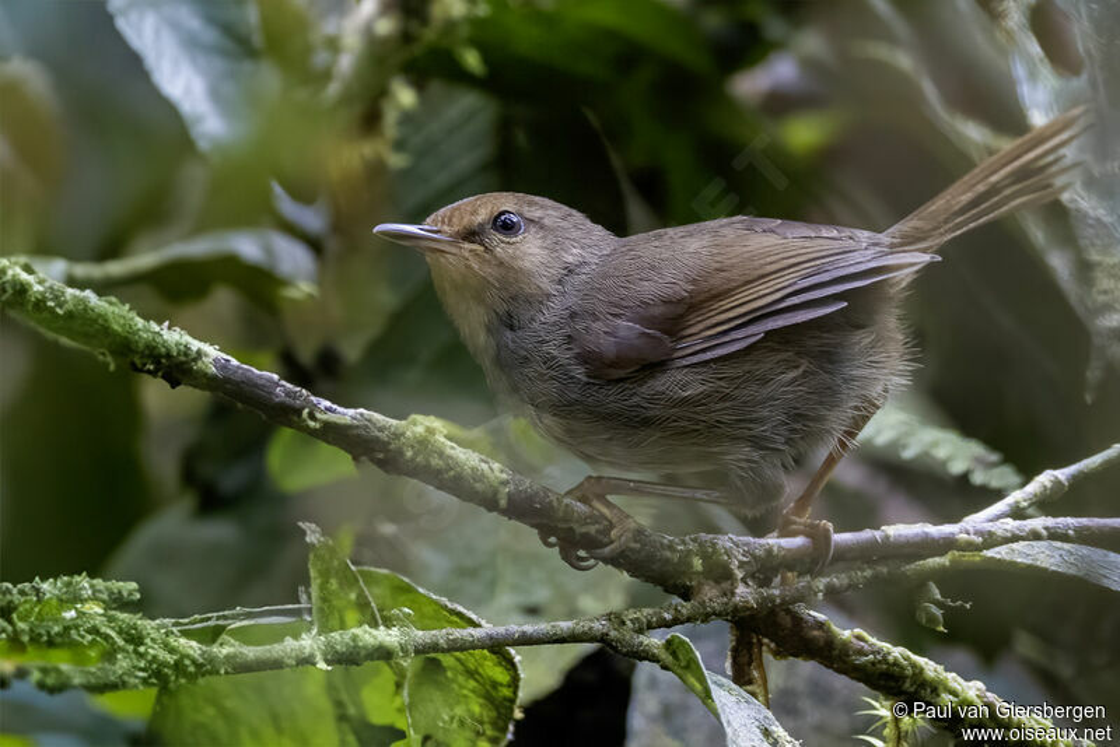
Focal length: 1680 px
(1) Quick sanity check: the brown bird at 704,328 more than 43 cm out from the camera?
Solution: No
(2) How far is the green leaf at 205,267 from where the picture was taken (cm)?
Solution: Looks like 32.3 cm.
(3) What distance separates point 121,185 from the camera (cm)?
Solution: Roughly 36.3 cm.
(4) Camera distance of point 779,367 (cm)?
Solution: Maybe 25.4 cm.
